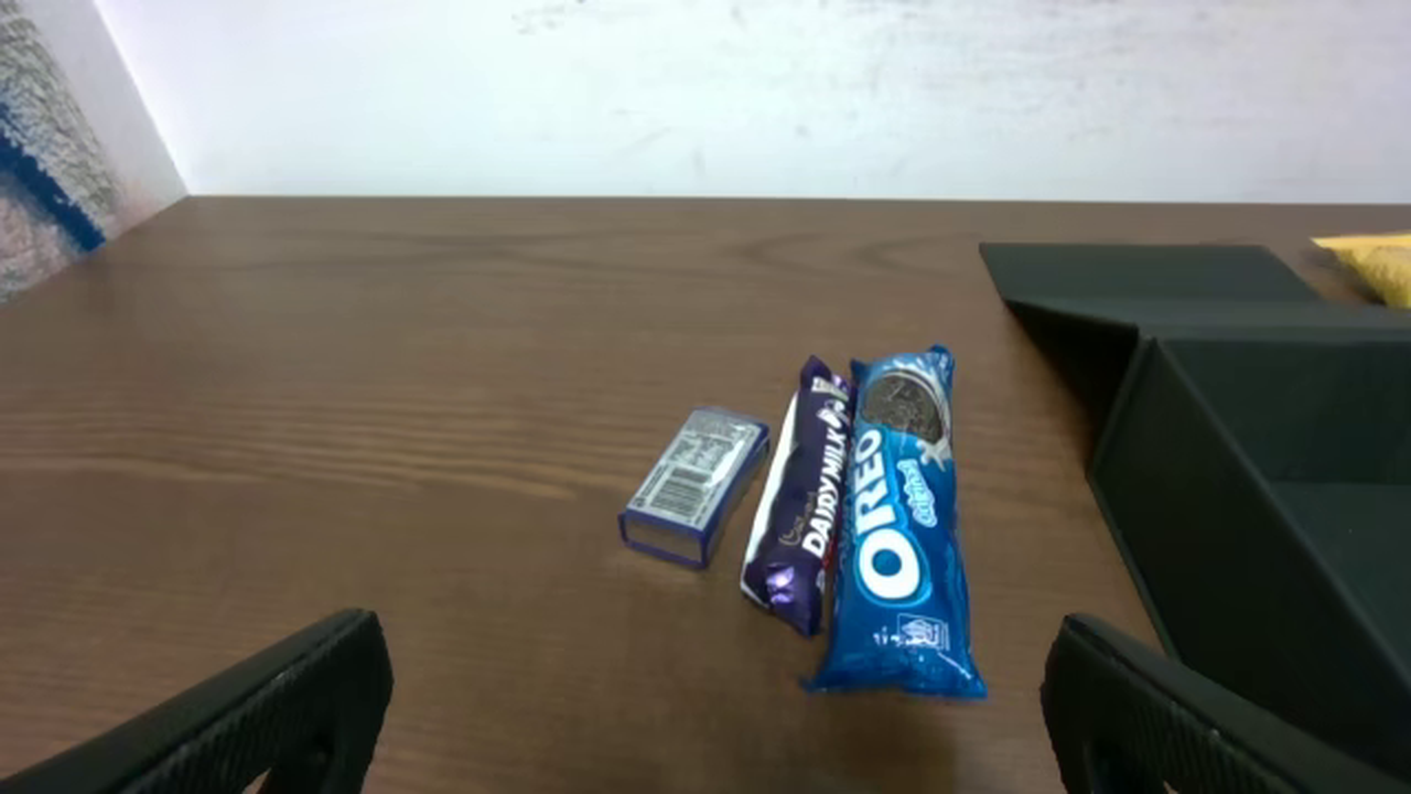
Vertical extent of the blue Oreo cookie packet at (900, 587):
44 mm
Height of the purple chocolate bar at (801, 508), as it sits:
32 mm
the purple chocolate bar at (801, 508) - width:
34 mm
